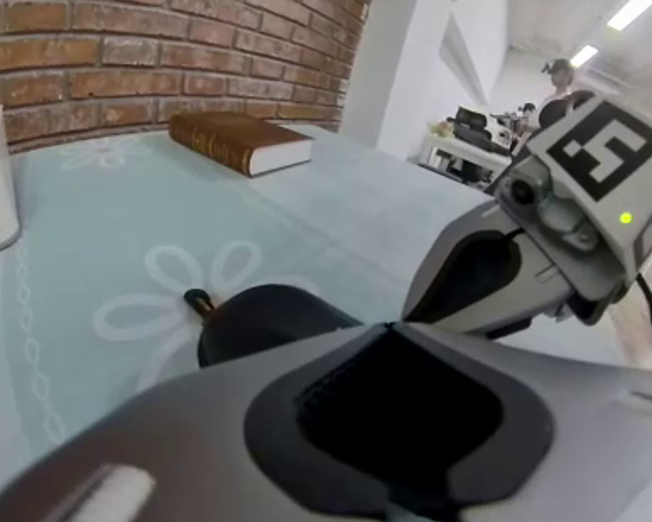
depth to the spot at pixel (316, 227) (cm) ... 28.8
the spot at pixel (196, 247) range from camera (cm) ... 22.5
the spot at pixel (235, 22) observed depth (cm) ... 43.5
which nearer the spot at pixel (157, 142) vs the spot at pixel (387, 141) ... spot at pixel (157, 142)
